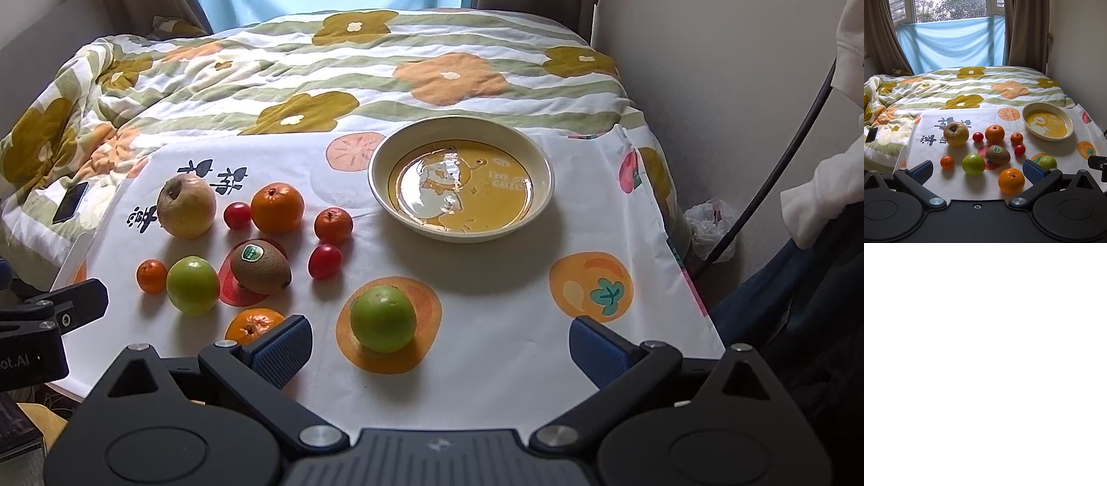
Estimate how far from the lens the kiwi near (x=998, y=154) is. Around 0.341 m.
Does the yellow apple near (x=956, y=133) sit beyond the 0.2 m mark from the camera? Yep.
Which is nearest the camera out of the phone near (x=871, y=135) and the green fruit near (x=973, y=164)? The green fruit.
